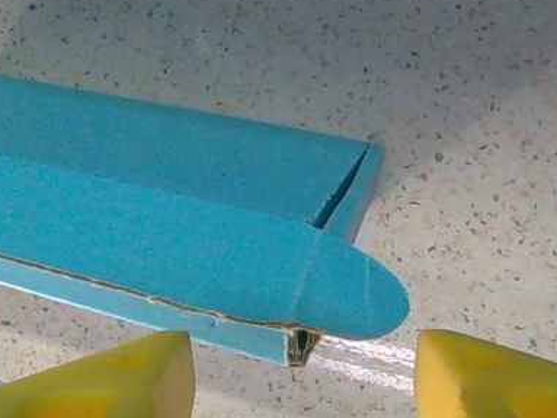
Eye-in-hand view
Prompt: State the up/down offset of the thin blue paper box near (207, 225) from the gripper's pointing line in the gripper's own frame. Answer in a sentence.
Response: To line the gripper up with the thin blue paper box in its own frame, it must move 0.003m up.

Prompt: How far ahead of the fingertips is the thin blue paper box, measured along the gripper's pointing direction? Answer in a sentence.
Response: The forward offset of the thin blue paper box from the gripper's fingertips along the gripper's axis is 0.034m.

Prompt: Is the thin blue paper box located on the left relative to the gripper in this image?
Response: yes

